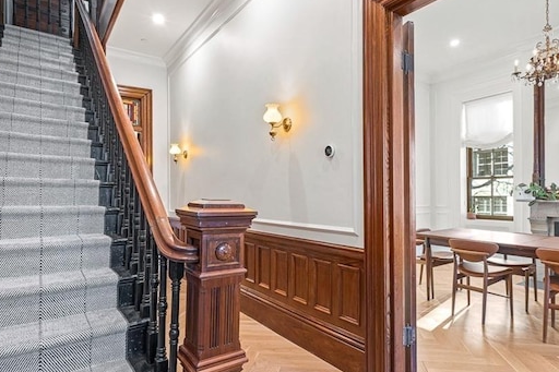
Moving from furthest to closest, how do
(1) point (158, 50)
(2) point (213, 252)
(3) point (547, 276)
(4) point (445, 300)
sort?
(1) point (158, 50)
(4) point (445, 300)
(3) point (547, 276)
(2) point (213, 252)

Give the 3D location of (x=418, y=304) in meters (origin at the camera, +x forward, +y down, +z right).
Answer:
(3.64, 1.31, 1.53)

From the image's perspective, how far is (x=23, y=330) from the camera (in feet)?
5.13

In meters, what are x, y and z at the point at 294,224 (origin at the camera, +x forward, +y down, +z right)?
(2.87, 0.32, 0.13)

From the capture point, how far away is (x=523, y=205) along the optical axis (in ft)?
16.2

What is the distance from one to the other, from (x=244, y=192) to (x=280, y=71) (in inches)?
50.7

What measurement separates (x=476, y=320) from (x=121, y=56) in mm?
6027

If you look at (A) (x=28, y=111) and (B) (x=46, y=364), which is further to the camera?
(A) (x=28, y=111)

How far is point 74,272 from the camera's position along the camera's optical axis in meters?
1.93

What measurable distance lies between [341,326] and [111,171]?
2.02 m

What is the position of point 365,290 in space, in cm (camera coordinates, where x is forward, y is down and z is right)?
(214, 67, 55)

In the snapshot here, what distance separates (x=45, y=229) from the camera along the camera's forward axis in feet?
6.88

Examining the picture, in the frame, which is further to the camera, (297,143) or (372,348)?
(297,143)

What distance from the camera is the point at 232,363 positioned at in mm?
1384

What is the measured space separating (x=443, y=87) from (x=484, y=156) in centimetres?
143

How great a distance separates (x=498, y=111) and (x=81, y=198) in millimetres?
5887

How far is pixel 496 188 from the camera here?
565 cm

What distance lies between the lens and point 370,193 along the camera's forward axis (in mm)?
2112

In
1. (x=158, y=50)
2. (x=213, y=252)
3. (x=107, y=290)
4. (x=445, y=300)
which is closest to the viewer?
(x=213, y=252)

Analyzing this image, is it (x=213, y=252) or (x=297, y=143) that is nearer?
(x=213, y=252)

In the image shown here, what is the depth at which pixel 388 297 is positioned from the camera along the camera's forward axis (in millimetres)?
2029

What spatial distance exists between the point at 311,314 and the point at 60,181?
1.98 metres

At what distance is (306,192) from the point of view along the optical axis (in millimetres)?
2760
